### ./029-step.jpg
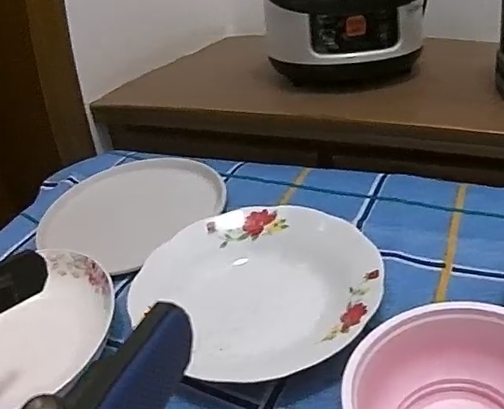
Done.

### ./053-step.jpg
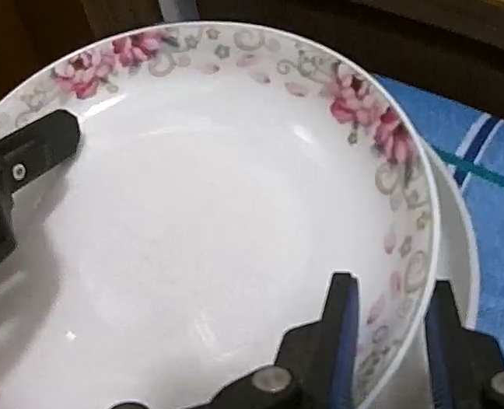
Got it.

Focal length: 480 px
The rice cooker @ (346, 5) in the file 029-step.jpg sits 50 cm from the camera.
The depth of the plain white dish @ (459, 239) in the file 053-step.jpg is 16 cm.
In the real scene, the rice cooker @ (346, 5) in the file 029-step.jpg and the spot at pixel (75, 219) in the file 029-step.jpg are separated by 38 cm, point to point.
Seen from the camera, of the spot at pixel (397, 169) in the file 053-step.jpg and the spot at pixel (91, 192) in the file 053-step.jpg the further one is the spot at pixel (91, 192) in the file 053-step.jpg.
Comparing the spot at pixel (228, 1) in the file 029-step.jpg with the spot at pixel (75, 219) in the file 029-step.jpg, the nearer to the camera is the spot at pixel (75, 219) in the file 029-step.jpg.
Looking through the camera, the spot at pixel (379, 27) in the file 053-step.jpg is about 26 cm away.
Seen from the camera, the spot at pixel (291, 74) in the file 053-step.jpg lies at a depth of 18 cm.
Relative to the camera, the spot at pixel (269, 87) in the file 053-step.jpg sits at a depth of 18 cm.
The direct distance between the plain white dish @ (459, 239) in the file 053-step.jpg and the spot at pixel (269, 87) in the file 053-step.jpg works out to 9 cm.
